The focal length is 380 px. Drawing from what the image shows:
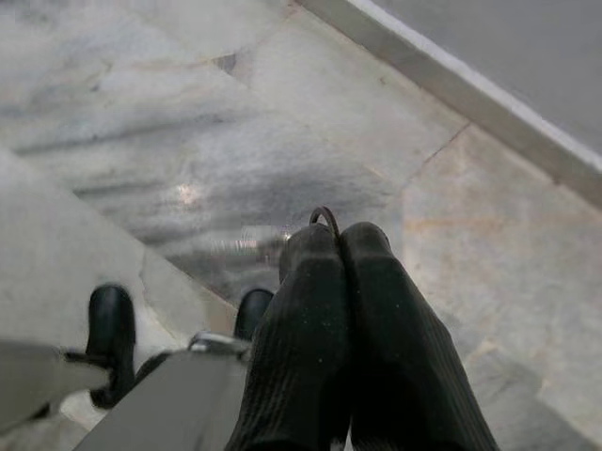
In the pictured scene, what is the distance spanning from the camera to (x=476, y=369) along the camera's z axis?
0.59 meters

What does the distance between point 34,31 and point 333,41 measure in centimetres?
52.0

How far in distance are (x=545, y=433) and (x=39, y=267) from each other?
0.84m

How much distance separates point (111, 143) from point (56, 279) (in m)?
0.24

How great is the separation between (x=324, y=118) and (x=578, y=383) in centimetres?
58.4

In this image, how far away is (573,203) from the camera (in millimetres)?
623

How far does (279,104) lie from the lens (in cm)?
64.8

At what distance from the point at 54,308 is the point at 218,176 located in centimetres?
33.8

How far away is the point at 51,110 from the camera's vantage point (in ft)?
2.12

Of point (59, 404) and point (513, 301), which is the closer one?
point (59, 404)

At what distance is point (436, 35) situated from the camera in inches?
21.66

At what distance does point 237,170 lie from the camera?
636mm

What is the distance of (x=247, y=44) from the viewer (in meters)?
0.66

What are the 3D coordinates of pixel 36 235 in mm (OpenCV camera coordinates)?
(-431, 24, 619)

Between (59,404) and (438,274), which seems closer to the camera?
(59,404)

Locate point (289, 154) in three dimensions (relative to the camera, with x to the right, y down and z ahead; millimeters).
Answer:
(-19, -111, 638)

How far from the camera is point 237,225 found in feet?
2.05

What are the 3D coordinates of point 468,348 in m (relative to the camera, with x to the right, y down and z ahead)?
(0.266, 0.201, 0.598)

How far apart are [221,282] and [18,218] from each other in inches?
13.80

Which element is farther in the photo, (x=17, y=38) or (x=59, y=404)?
(x=17, y=38)

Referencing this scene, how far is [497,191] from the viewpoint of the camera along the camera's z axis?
0.63 metres
